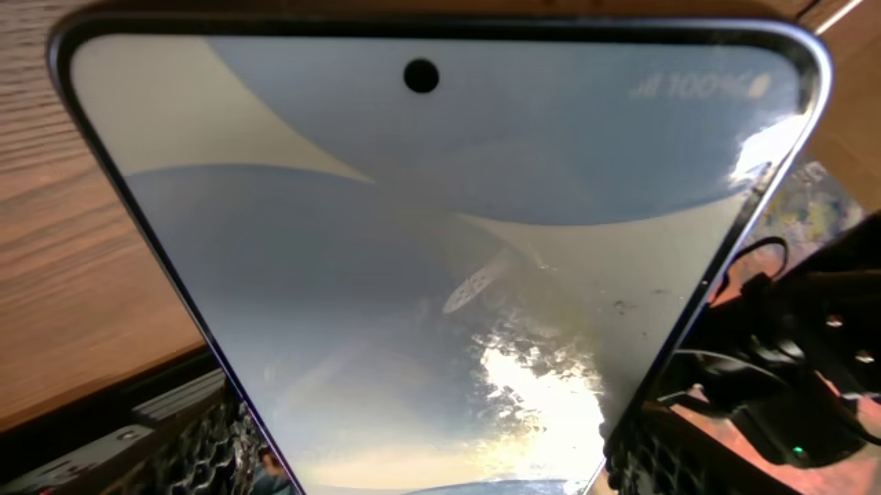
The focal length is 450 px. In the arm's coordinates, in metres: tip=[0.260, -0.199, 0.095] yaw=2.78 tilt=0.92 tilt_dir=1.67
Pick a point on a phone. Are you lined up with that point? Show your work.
Phone: at (445, 200)
Spot straight below the gripper: (436, 406)
Gap right in the picture ≈ 0.015 m
Gap up in the picture ≈ 0.046 m
Picture right, in the arm's axes = (cos(yaw), sin(yaw)) = (cos(2.78), sin(2.78)) = (-0.935, 0.354)
Picture up, in the arm's axes = (-sin(yaw), cos(yaw)) = (-0.354, -0.935)
Move = gap right × picture right + gap up × picture up = 0.015 × (-0.935, 0.354) + 0.046 × (-0.354, -0.935) = (-0.030, -0.038) m
Goal = tip + move = (0.260, -0.199) + (-0.030, -0.038) = (0.230, -0.237) m
Length of the move = √((-0.030)² + (-0.038)²) = 0.048 m
Lined up (within 0.02 m)? 0.048 ≥ 0.02, so no
